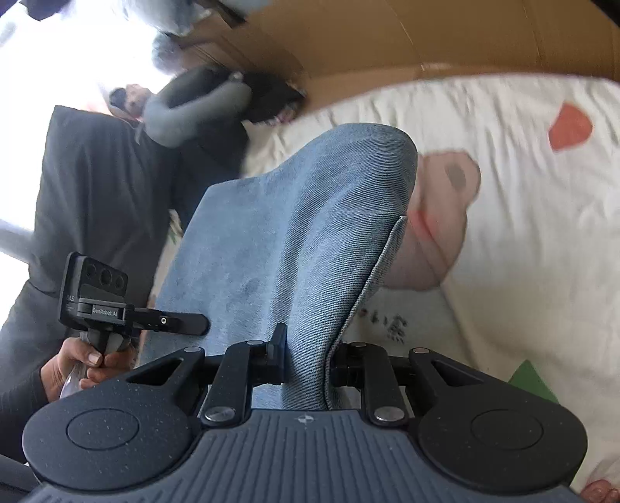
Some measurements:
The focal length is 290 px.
Operator: Please tell me the depth of the spot at pixel (330, 300) as seen from the camera.
A. 10.5 cm
B. 17.7 cm
Robot: A
Operator: From where this photo was taken, how far away is the spot at pixel (129, 103)?
A. 60.9 cm
B. 30.9 cm
C. 120.1 cm
Robot: A
Operator: Estimate depth: the spot at pixel (274, 354).
A. 9.7 cm
B. 5.4 cm
Robot: A
Operator: Camera distance of the spot at pixel (167, 232)?
A. 131.0 cm
B. 71.4 cm
Robot: B
Operator: What is the true 3D distance from the spot at pixel (167, 232) to the spot at pixel (475, 116)?
A. 73.4 cm
B. 20.4 cm
C. 10.7 cm
D. 38.7 cm
Robot: A
Operator: does the spot at pixel (353, 82) exceed 80 cm in distance from the camera
A. Yes
B. No
Robot: B
Operator: Determine whether the spot at pixel (135, 285) is positioned farther from the camera than the spot at pixel (475, 116).
A. Yes
B. No
Robot: A
Operator: What is the direct line distance between the spot at pixel (135, 285) and the spot at pixel (129, 103)?
A. 51.5 cm
B. 190.2 cm
C. 99.0 cm
Robot: A
